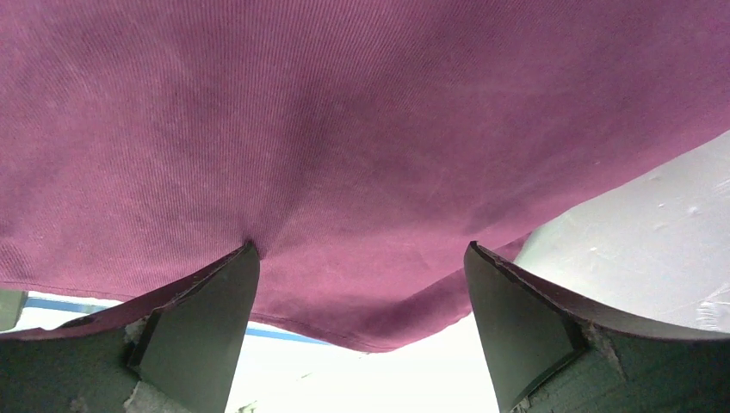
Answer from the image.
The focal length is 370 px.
Question: In terms of distance from the camera, does the spot at (512,280) exceed the spot at (357,177)?
Answer: no

Question: In terms of distance from the camera, does the spot at (311,299) exceed the spot at (164,256)?
Answer: yes

Question: what depth is the spot at (110,305) at
Answer in a sentence.
Answer: The spot at (110,305) sits about 15.3 centimetres away.

Question: Based on this photo, what's the distance between the spot at (164,256) and the spot at (225,245)? Tell me briefly.
Answer: Best guess: 2.2 centimetres.

Question: Distance of the spot at (496,178) from the lens? Tell me briefly.
Answer: 14.0 centimetres from the camera.

